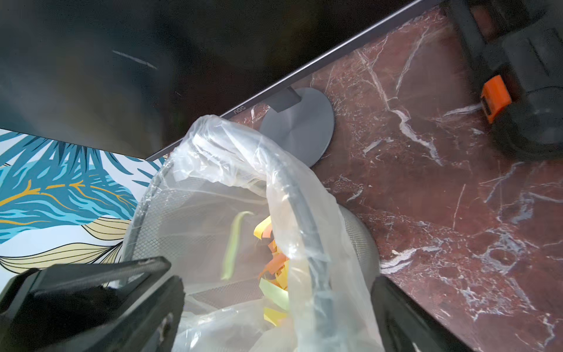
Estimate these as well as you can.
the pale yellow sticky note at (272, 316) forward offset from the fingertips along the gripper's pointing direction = 0.080 m
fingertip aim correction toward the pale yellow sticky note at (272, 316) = Left 0.006 m; down 0.165 m
